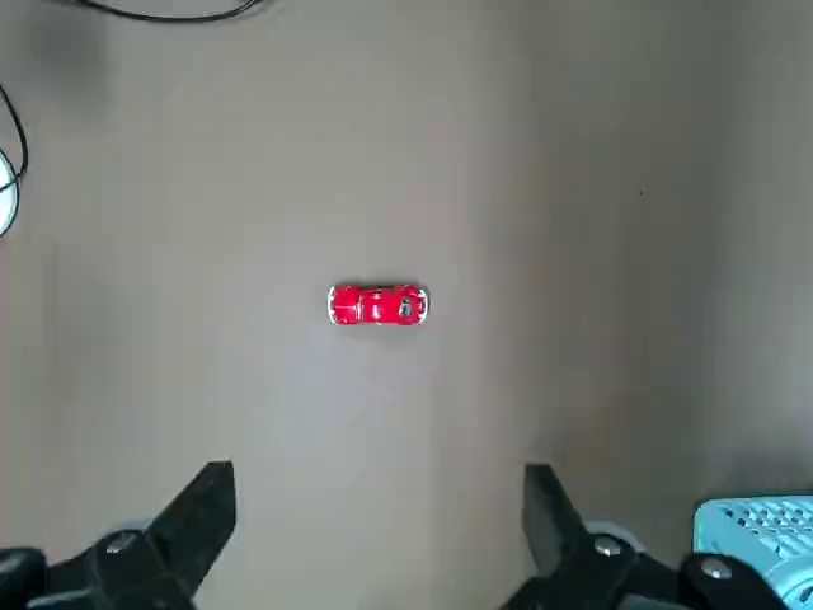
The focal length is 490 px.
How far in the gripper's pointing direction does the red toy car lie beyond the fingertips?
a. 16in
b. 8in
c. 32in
a

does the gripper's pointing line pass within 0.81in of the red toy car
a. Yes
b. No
a

